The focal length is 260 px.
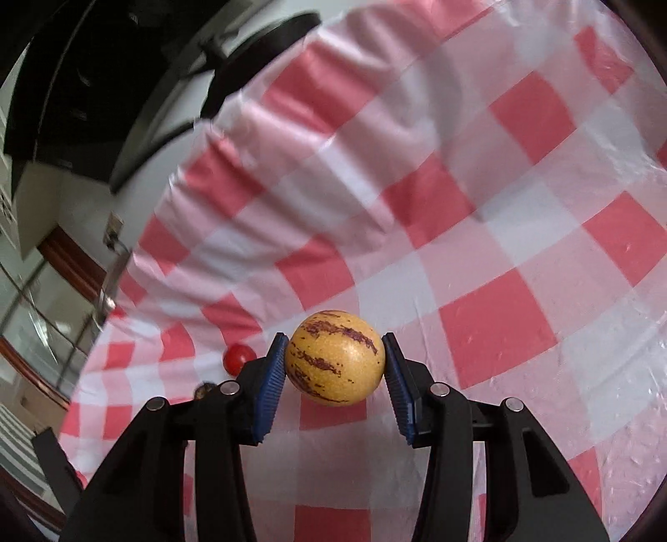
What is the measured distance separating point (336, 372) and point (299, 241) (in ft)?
0.461

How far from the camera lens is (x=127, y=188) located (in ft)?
2.512

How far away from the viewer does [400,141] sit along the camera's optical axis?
15.3 cm

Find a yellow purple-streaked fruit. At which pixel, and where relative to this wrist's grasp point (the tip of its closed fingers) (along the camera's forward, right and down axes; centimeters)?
(334, 358), offset (-3.8, -0.1, -0.7)

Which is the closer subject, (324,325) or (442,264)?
(324,325)

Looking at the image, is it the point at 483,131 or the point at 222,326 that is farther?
the point at 222,326

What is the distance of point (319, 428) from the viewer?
13.3cm

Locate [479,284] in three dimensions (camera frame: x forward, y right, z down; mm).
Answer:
(124, 78, 5)

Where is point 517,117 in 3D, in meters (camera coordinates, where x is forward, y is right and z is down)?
(0.116, 0.124, -0.108)

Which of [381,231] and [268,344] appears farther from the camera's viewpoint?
[268,344]

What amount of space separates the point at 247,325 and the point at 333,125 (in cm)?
20.8

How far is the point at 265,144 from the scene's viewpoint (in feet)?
0.490

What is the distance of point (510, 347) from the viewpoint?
92 millimetres

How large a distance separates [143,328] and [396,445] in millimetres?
362

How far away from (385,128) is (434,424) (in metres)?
0.165

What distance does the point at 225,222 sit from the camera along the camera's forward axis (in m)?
0.195

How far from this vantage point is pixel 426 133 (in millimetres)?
149

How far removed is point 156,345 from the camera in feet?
0.912
